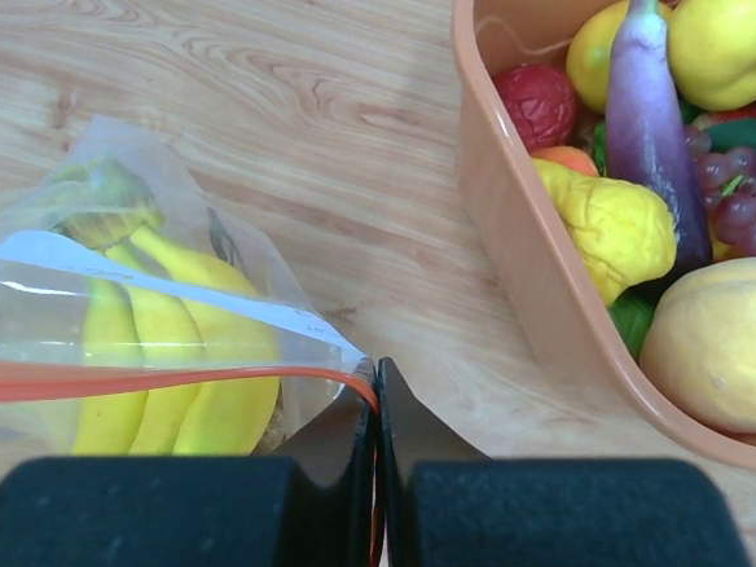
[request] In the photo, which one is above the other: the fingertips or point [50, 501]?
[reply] The fingertips appear above point [50, 501] in the photo.
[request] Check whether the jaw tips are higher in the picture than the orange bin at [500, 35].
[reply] No.
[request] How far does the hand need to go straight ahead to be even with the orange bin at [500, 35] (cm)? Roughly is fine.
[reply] Around 22 centimetres forward.
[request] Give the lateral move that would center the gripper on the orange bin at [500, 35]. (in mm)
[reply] Should be 69 millimetres right.
